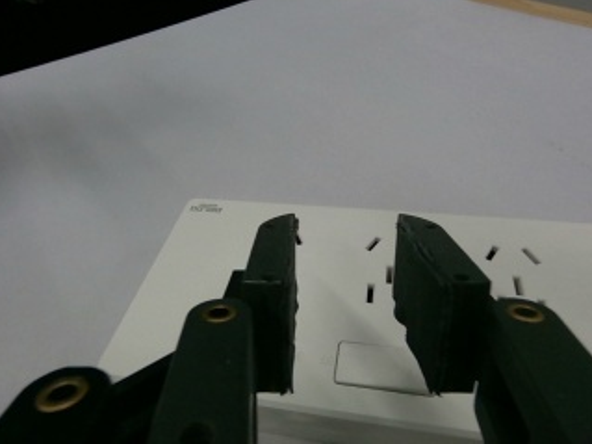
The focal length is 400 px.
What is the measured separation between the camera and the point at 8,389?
0.156 m

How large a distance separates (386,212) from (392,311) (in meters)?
0.047

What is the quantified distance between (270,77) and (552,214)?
0.224m

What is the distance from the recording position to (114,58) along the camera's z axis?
379mm

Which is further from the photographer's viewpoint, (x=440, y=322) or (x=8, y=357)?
(x=8, y=357)

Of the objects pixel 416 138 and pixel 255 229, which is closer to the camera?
pixel 255 229

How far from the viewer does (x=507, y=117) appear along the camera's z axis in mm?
248

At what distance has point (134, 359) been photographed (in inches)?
4.87

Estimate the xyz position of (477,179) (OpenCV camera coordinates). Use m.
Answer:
(0.097, -0.023, 0.211)

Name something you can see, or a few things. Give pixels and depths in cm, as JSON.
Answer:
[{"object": "sockets", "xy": [518, 288], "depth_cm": 13.5}]

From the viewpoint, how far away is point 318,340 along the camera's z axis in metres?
0.130

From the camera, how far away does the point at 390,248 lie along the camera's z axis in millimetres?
153

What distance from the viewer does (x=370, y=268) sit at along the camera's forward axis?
148 mm

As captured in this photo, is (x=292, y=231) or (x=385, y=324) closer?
(x=292, y=231)

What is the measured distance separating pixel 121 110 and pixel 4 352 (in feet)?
0.637

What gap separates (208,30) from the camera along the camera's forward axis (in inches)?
16.03

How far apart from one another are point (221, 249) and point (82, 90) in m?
0.258

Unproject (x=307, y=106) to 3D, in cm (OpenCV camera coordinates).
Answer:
(0.8, -8.0, 28.2)
